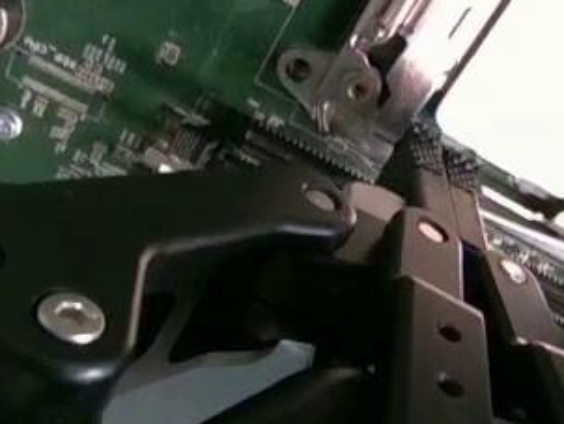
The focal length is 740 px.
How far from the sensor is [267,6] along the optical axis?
0.155 metres

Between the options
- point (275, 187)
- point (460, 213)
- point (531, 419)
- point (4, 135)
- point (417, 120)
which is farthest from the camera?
point (4, 135)

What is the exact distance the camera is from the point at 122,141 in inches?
6.94

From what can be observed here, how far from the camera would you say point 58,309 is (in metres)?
0.075

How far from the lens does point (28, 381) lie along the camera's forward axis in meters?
0.069

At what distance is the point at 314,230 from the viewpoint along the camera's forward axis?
106 mm

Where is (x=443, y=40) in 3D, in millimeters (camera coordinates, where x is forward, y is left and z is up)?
(146, -32, 34)

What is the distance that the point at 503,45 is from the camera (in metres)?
0.144

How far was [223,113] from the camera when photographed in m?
0.169

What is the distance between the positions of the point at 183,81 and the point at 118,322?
99 mm

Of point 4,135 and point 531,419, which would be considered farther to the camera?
point 4,135

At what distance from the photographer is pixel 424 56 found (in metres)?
0.148

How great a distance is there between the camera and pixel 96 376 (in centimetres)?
7.0

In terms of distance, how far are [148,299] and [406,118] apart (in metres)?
0.081

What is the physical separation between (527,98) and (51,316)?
11.0 cm

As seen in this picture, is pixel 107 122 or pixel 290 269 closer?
pixel 290 269

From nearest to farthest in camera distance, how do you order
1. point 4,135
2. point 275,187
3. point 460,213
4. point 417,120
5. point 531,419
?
point 531,419
point 275,187
point 460,213
point 417,120
point 4,135

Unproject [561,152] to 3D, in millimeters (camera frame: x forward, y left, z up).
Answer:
(154, -60, 13)

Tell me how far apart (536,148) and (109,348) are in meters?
0.111

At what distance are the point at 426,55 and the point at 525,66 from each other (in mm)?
20

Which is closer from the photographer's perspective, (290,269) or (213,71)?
(290,269)

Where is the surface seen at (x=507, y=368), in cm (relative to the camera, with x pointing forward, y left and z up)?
(9.9, -3.1, -2.2)

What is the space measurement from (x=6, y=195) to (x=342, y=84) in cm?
8.4
